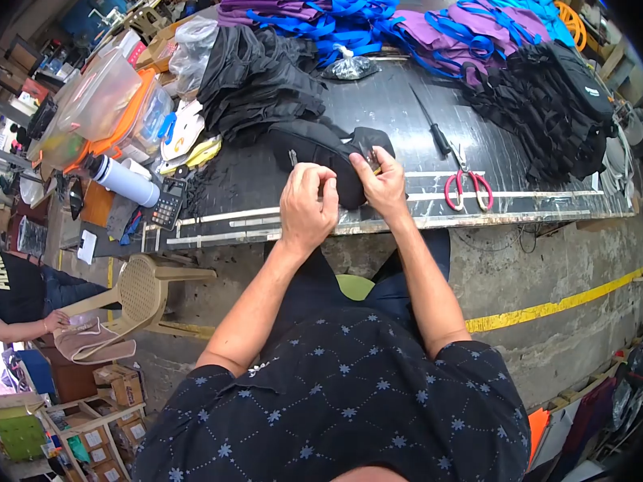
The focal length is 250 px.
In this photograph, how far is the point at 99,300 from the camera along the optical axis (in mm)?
957

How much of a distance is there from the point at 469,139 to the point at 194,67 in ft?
2.865

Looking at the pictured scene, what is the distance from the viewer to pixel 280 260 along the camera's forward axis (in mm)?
388

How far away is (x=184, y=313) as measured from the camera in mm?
1384

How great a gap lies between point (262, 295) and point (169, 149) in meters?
0.607

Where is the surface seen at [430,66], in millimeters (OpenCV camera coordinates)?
(349, -545, 575)

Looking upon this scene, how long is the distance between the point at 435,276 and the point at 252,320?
31.6cm

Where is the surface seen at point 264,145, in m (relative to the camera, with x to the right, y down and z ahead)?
(-0.150, -0.255, 0.611)

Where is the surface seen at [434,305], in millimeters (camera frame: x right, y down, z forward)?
(195, 110, 386)

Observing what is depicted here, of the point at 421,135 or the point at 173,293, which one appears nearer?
the point at 421,135

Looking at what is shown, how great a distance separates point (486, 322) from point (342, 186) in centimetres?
119.2

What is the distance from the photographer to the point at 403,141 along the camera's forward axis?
56.9cm

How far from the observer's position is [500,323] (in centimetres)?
108.2

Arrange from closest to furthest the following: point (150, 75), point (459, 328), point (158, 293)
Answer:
point (459, 328) < point (150, 75) < point (158, 293)

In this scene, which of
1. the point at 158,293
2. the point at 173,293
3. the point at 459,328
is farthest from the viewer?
the point at 173,293

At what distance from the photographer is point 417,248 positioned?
1.300 ft

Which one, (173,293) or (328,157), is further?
(173,293)

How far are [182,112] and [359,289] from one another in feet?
2.708

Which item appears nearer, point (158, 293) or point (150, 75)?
point (150, 75)

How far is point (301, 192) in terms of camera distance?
0.355m

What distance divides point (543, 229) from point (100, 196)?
2.210 m

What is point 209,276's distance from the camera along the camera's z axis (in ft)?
4.511

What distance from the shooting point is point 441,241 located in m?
0.628
